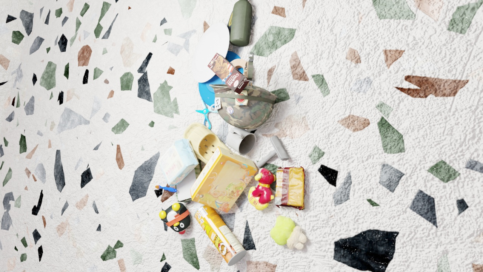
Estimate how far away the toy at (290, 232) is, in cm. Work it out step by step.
Opposite edges: (274, 226), (306, 242)
Actual span ≈ 11.1 cm
Span in pixels = √((306 − 274)² + (242 − 226)²) = 36 px
Focal length ≈ 350 px
Distance from the camera = focal length × actual span ÷ span in pixels = 350 × 11.1 ÷ 36 = 107.9 cm
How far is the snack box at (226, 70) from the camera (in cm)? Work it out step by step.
Opposite edges: (211, 58), (244, 88)
Actual span ≈ 13.2 cm
Span in pixels = √((244 − 211)² + (88 − 58)²) = 45 px
Distance from the camera = focal length × actual span ÷ span in pixels = 350 × 13.2 ÷ 45 = 102.7 cm
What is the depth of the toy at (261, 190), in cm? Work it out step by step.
Opposite edges: (270, 171), (255, 208)
Actual span ≈ 12.9 cm
Span in pixels = √((270 − 255)² + (208 − 171)²) = 40 px
Distance from the camera = focal length × actual span ÷ span in pixels = 350 × 12.9 ÷ 40 = 112.9 cm
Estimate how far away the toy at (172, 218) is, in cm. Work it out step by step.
Opposite edges: (159, 216), (190, 216)
Actual span ≈ 11.7 cm
Span in pixels = 190 − 159 = 31 px
Distance from the camera = focal length × actual span ÷ span in pixels = 350 × 11.7 ÷ 31 = 132.1 cm
